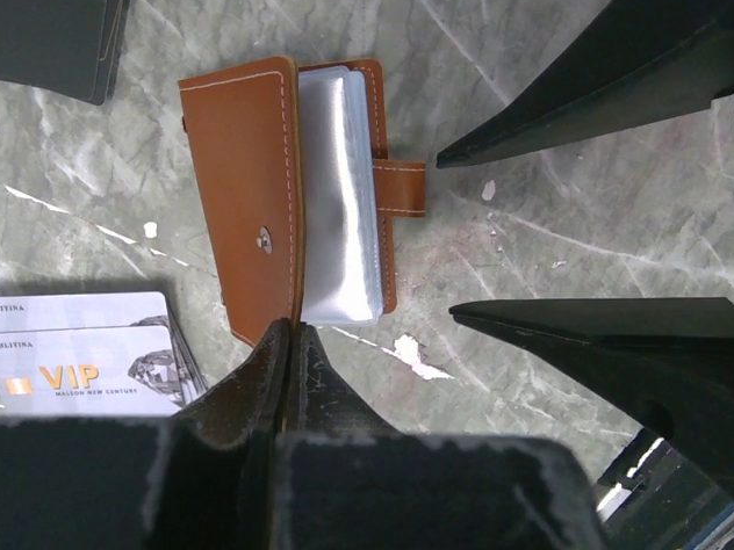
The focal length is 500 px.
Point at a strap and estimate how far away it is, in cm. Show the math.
Pixel: (400, 175)
Opposite edges: (399, 161), (399, 216)
Size in pixels = 216 - 161 = 55 px
True size ≈ 2.1 cm
Depth = focal length · true size / size in pixels = 500 · 2.1 / 55 = 19.1 cm
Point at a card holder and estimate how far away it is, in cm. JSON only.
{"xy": [242, 98], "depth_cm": 14.3}
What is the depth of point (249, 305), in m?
0.181
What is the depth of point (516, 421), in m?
0.248
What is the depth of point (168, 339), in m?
0.221
